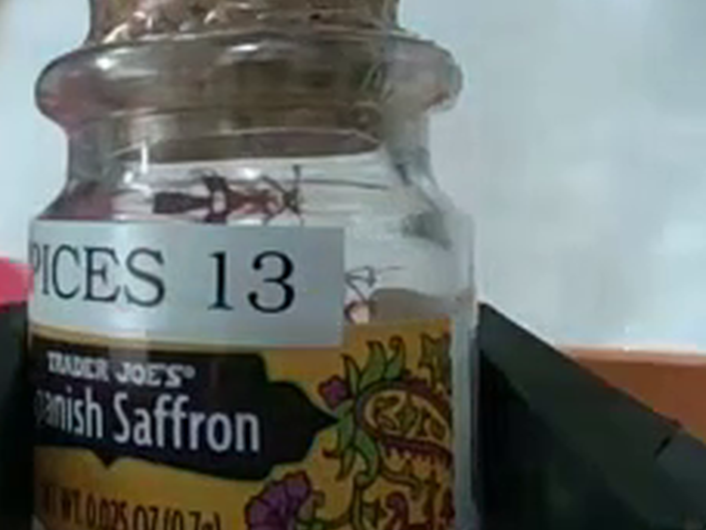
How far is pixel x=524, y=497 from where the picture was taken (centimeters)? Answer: 8.4
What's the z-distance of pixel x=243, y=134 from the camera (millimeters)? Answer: 79
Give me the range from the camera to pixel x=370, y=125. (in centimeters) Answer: 8.4
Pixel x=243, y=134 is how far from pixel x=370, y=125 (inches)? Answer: 0.4
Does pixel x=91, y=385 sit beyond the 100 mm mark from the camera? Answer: No
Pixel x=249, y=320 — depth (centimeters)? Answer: 7.5
